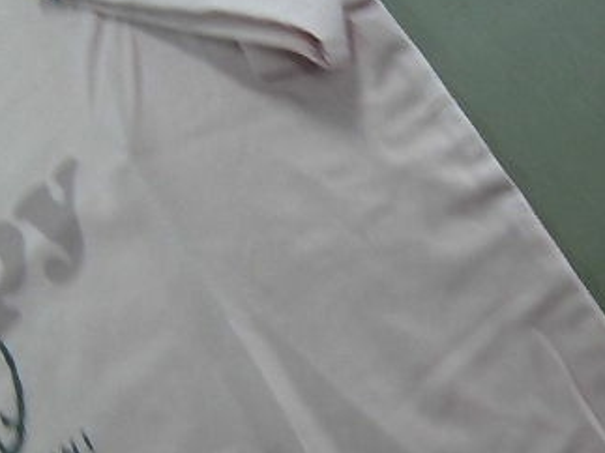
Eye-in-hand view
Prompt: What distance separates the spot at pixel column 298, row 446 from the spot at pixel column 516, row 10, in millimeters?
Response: 175 mm

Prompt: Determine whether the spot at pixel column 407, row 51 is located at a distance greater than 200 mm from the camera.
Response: yes

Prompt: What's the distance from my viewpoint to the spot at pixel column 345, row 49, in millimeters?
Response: 336 mm

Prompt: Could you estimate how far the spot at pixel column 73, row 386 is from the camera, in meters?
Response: 0.348 m

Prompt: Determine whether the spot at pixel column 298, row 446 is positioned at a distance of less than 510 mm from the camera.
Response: yes

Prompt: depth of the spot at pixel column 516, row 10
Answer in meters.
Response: 0.313 m

